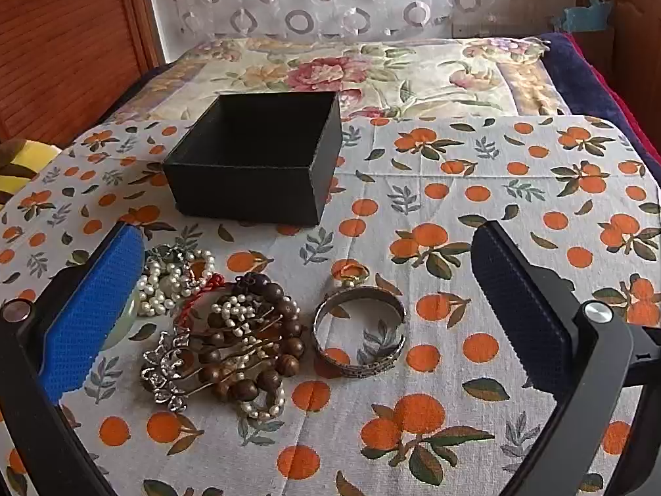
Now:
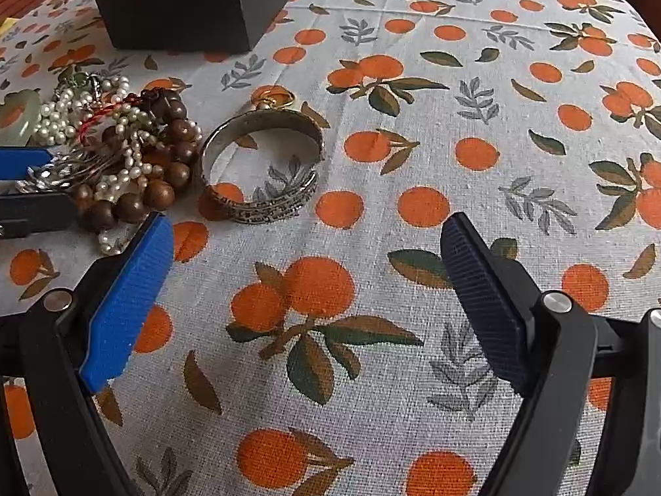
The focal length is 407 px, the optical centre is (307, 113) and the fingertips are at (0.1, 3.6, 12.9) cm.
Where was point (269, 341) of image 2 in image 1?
[393, 454]
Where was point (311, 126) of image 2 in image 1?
[390, 296]
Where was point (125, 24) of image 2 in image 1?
[196, 197]
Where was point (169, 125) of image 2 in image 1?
[275, 307]
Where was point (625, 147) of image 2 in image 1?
[618, 272]
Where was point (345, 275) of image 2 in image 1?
[436, 403]
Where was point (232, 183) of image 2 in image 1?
[337, 347]
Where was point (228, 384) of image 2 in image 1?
[371, 487]
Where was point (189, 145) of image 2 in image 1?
[295, 321]
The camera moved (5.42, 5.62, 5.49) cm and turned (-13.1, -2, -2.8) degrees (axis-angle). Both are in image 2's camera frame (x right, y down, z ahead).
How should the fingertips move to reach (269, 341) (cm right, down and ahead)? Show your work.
Same point in image 1: (393, 454)
Lens distortion: too large to triangulate
Estimated depth: about 12.3 cm
Right of the camera: about -1.3 cm
Down from the camera: about 7.8 cm
Offset = (right, down, depth) - fingertips = (-1.3, 7.8, 12.3) - (0.1, 3.6, 12.9) = (-1.4, 4.2, -0.6) cm
Between the fingers? no
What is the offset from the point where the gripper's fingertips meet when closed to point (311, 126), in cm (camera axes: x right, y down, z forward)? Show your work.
Same point in image 1: (390, 296)
Lens distortion: too large to triangulate
Estimated depth: about 19.5 cm
Right of the camera = (x - centre x) * depth / focal length = (311 - 307) * 19.5 / 407 = 0.2 cm
Down from the camera = (y - centre y) * depth / focal length = (126 - 113) * 19.5 / 407 = 0.6 cm
Offset = (right, down, depth) - fingertips = (0.2, 0.6, 19.5) - (0.1, 3.6, 12.9) = (0.1, -3.0, 6.6) cm
Between the fingers? no
